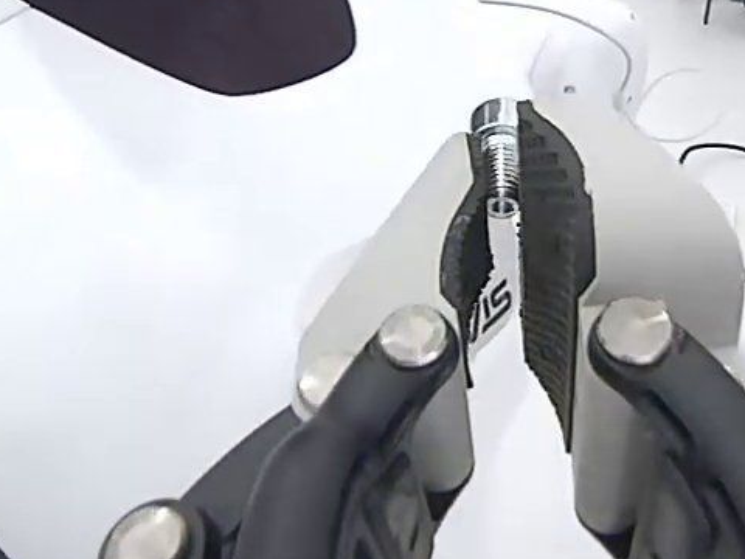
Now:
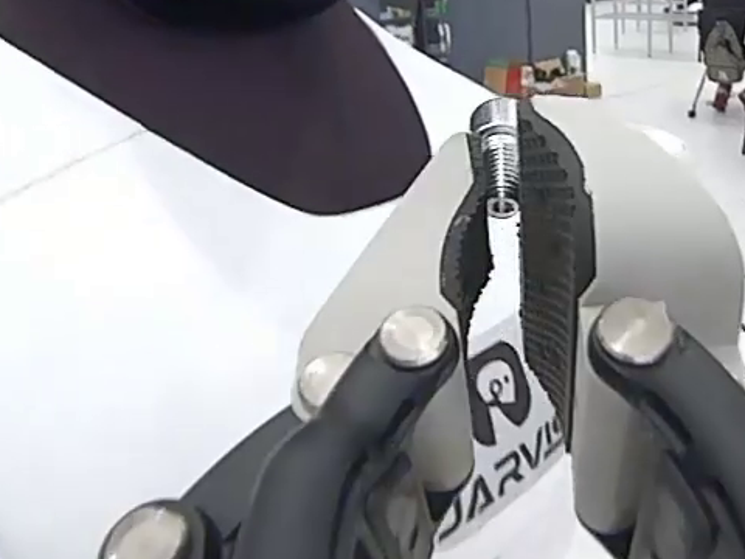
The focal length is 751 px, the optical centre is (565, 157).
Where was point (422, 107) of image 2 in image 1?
out of view
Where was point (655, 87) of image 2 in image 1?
out of view
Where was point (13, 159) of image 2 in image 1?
out of view
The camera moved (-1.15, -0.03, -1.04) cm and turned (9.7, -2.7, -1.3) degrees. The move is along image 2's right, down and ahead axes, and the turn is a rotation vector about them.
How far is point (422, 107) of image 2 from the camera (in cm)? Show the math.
Same point in image 1: out of view, so can't triangulate
Estimated depth ≈ 32.1 cm
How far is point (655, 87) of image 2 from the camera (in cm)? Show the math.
Same point in image 1: out of view, so can't triangulate
Estimated depth ≈ 482.3 cm
